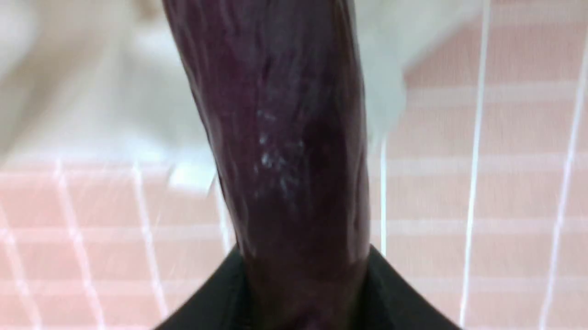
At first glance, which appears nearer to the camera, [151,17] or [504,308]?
[151,17]

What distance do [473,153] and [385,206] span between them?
0.054m

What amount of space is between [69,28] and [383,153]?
174 millimetres

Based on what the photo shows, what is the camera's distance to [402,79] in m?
0.201

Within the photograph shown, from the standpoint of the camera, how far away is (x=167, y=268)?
0.260m

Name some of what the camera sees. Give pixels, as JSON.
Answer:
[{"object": "long dark purple eggplant", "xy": [285, 161]}]

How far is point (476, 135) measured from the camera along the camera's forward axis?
0.213 meters

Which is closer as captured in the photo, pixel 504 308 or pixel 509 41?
pixel 509 41

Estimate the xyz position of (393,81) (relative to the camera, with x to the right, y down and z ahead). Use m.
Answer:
(0.046, -0.042, 0.197)

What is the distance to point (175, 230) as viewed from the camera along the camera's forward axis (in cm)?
25.0

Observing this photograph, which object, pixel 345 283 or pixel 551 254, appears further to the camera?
pixel 551 254

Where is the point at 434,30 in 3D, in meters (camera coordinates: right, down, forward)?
(0.065, -0.066, 0.194)

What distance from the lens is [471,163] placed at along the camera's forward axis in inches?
8.61

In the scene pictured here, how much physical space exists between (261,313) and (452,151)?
0.521ft

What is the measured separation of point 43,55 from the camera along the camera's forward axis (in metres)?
0.218

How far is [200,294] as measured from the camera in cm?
8.7

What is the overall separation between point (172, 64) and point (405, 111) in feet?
0.398

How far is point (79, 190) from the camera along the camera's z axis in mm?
246
